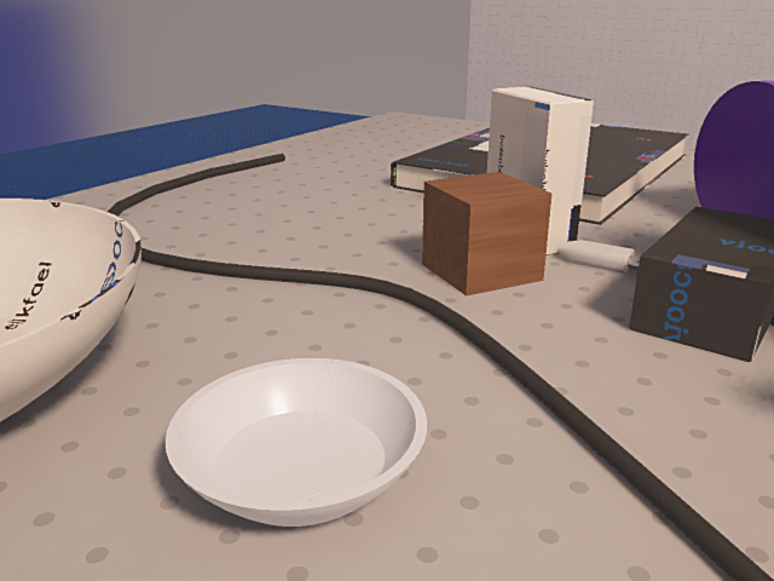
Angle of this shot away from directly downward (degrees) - 66°
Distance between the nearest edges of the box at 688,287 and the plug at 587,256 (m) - 0.011 metres
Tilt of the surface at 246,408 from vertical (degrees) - 39°
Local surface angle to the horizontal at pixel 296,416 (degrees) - 1°
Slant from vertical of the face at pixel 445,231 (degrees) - 0°
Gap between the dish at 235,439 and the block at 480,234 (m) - 0.083 metres
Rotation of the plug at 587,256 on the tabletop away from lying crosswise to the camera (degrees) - 31°
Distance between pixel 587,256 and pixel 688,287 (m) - 0.069 metres
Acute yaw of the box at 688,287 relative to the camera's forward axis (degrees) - 36°
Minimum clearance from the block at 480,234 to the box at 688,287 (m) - 0.041 metres
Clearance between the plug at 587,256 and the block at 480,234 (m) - 0.019 metres
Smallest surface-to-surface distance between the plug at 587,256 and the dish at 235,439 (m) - 0.134 metres
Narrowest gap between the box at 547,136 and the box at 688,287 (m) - 0.044 metres
